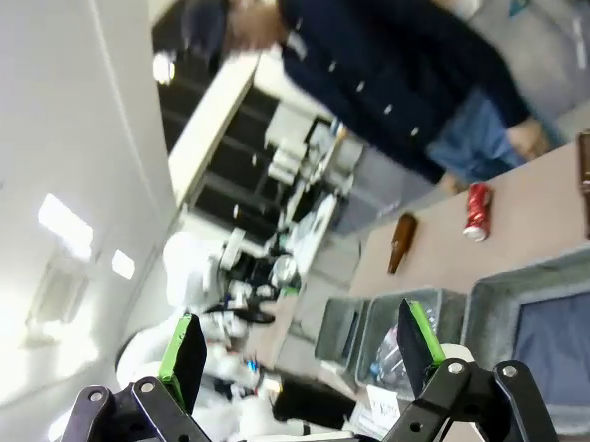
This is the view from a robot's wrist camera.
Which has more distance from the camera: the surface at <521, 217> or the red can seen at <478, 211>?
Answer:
The red can seen at <478, 211>
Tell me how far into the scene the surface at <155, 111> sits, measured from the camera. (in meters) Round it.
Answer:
Approx. 3.4 meters
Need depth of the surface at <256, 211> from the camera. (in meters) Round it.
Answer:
Approx. 5.8 meters
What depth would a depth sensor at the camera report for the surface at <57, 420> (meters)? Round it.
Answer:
Approx. 3.0 meters
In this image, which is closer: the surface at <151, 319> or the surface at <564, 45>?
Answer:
The surface at <564, 45>
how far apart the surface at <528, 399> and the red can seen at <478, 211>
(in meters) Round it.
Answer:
Approx. 0.7 meters
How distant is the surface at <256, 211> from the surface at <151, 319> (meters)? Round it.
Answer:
Approx. 2.4 meters
